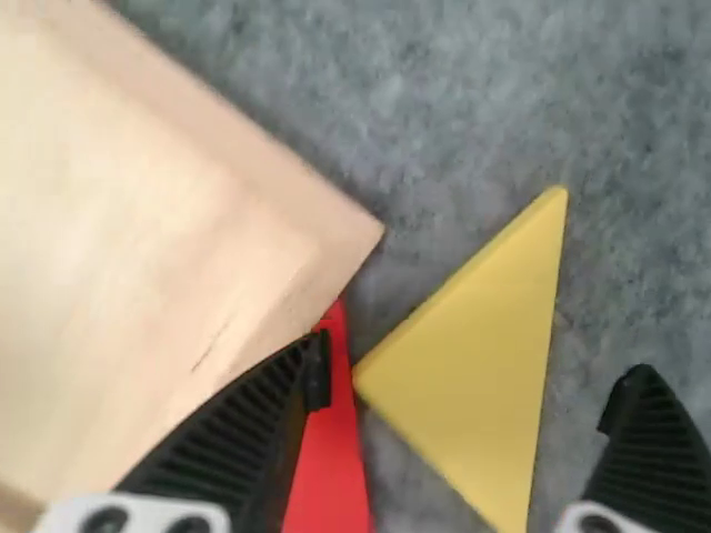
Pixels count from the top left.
point (561, 506) observed depth ... 147 mm
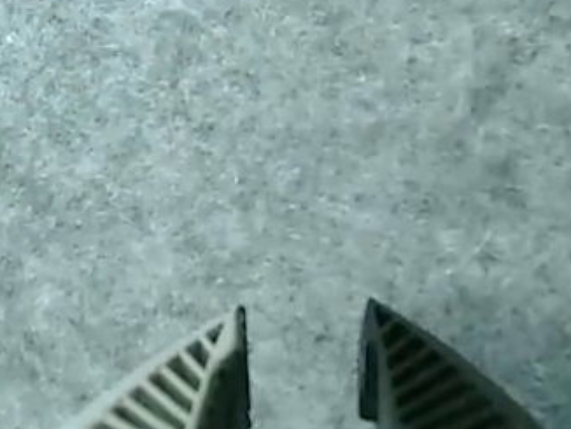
point (403, 408) observed depth ... 102 mm
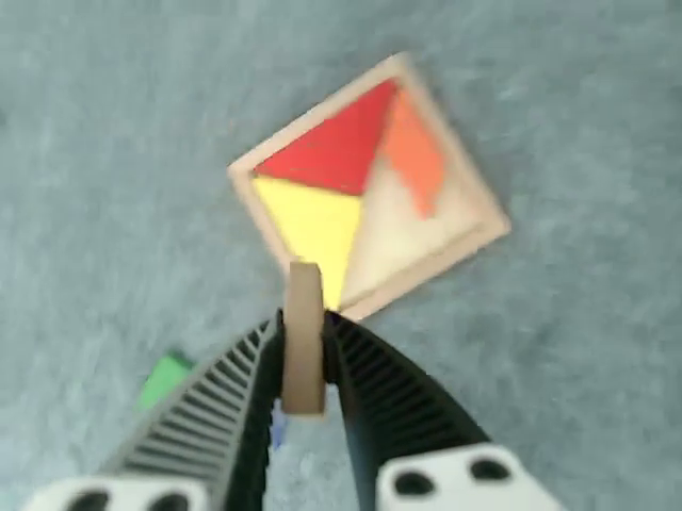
point (161, 70) observed depth ... 313 mm
